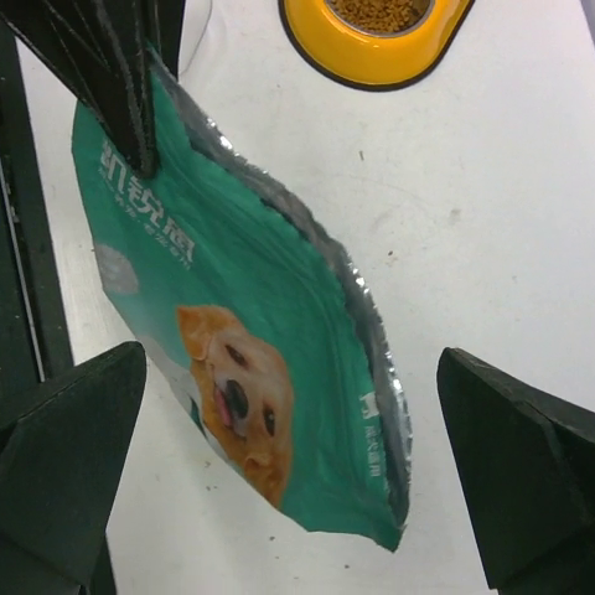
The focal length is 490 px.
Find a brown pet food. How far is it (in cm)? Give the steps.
Location: (382, 17)
Edge pixels: (342, 17), (419, 17)
Apparent size = 419 − 342 = 77 px
True size ≈ 9.1 cm
Distance from the camera = focal length × true size ÷ apparent size = 490 × 9.1 ÷ 77 = 57.9 cm
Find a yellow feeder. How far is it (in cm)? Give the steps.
Location: (368, 61)
Edge pixels: (294, 45), (448, 45)
Apparent size = 448 − 294 = 154 px
True size ≈ 18.9 cm
Distance from the camera = focal length × true size ÷ apparent size = 490 × 18.9 ÷ 154 = 60.1 cm
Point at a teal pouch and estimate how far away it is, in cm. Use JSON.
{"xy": [247, 304], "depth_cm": 19.8}
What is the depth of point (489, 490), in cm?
11.1
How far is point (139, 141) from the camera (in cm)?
17.2
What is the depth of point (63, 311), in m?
0.49
